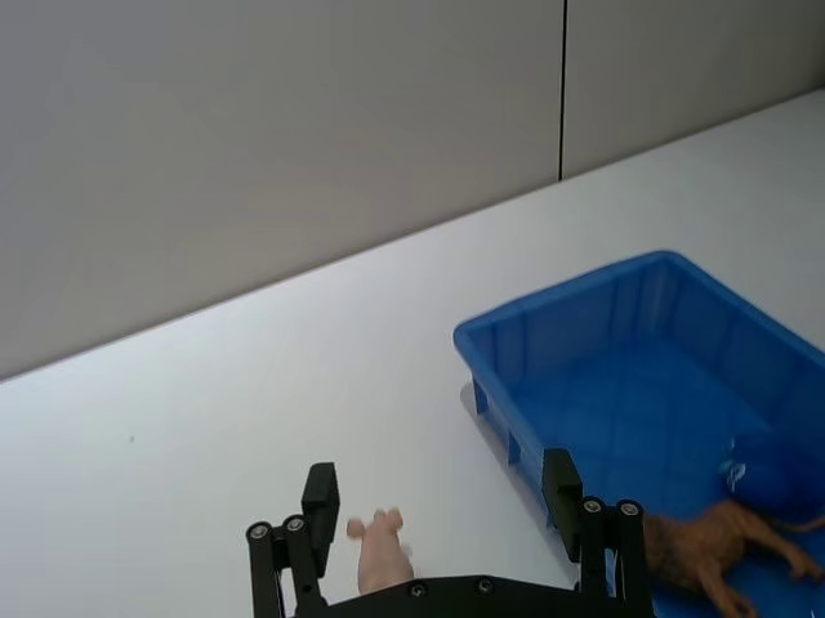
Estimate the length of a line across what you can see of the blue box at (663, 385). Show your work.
True span: about 18.0 cm
Edges: (505, 445), (797, 336)
Span in the image = sqrt((797 - 505)^2 + (445 - 336)^2) = 312 px
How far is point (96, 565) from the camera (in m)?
0.309
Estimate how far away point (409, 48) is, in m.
0.463
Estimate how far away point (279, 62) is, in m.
0.427
